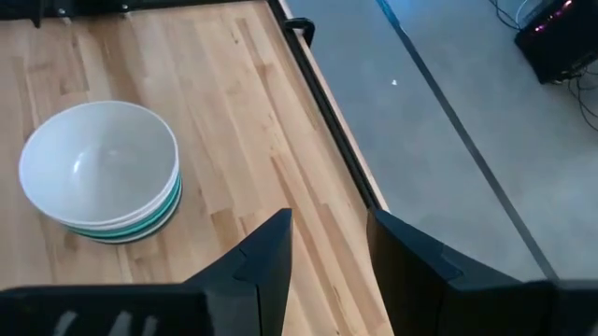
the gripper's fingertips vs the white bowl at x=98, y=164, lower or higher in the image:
Lower
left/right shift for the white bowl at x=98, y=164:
Left 26.8 centimeters
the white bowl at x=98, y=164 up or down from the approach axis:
Down
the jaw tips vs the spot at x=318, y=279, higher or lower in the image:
Higher
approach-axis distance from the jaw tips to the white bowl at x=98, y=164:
25.9 centimeters
